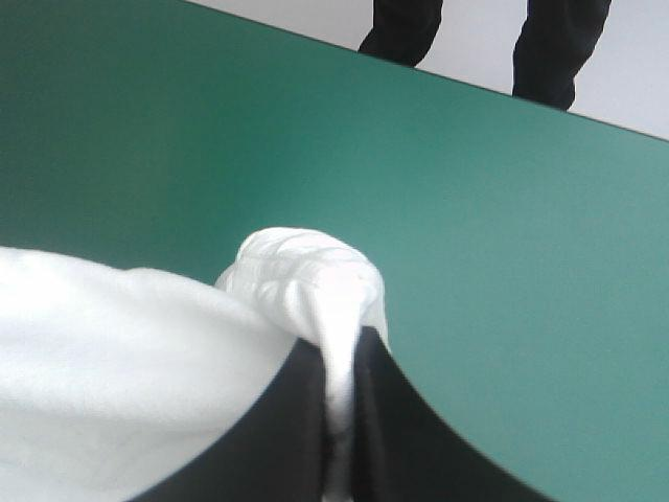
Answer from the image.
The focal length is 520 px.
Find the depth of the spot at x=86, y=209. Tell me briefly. The spot at x=86, y=209 lies at roughly 35.2 cm from the camera.
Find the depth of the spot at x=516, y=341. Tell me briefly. The spot at x=516, y=341 lies at roughly 31.4 cm from the camera.
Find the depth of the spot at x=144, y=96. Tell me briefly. The spot at x=144, y=96 lies at roughly 39.3 cm from the camera.
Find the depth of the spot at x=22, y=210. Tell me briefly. The spot at x=22, y=210 lies at roughly 35.1 cm from the camera.
